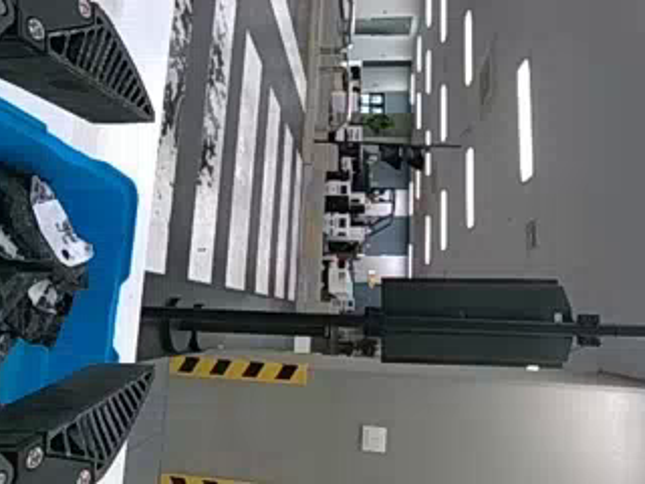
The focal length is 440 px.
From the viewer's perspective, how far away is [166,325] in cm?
244.5

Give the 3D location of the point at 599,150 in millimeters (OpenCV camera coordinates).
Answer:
(1976, -657, 3146)

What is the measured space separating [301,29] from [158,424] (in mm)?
5906

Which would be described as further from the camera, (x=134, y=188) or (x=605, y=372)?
(x=605, y=372)

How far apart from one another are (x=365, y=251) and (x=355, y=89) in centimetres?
294.1

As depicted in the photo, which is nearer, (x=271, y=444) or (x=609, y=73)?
(x=271, y=444)

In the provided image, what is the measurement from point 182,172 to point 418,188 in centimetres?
576.0

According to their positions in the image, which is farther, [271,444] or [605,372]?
[605,372]

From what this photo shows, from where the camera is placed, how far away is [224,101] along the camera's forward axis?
3294 millimetres

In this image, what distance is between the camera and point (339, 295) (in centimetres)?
864.3

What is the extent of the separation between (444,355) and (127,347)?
54.02 inches

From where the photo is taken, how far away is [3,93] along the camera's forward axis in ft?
1.36

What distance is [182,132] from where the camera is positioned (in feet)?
8.41

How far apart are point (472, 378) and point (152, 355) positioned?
1717 millimetres

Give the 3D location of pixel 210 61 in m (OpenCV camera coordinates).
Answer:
(-0.767, -1.233, 2.957)

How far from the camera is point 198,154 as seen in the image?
282.9 cm

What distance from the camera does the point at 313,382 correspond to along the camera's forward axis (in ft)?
7.83

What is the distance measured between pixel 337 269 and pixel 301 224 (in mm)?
1802

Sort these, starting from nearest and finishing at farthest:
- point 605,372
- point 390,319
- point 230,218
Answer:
point 390,319 → point 605,372 → point 230,218

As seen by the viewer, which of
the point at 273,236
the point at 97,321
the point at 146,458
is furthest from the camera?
the point at 273,236

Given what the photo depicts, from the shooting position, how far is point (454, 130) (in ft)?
23.88

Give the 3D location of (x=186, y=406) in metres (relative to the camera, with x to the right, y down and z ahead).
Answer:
(-0.763, 0.919, 2.427)

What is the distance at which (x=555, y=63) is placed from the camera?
3914mm
